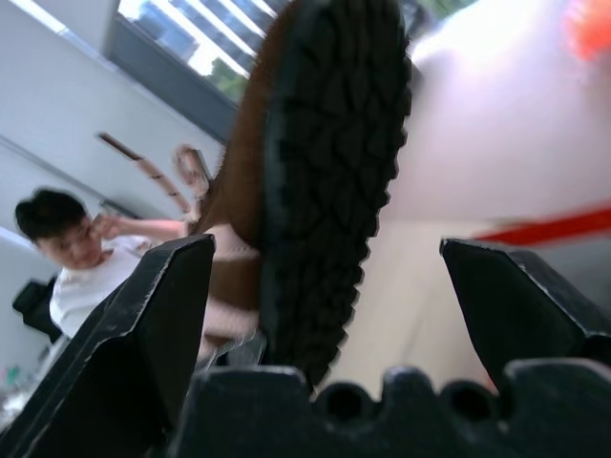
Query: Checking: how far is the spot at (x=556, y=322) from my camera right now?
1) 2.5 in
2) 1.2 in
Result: 1) 2.5 in
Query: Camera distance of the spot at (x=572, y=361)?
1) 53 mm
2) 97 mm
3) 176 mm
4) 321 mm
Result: 1) 53 mm
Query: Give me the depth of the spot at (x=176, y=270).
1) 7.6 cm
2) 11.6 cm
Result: 1) 7.6 cm
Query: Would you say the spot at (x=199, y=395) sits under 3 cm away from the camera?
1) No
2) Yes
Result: 1) No
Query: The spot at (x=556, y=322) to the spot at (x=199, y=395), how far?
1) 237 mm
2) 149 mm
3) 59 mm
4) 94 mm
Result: 3) 59 mm
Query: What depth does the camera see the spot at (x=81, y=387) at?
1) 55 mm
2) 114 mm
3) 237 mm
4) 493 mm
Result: 1) 55 mm
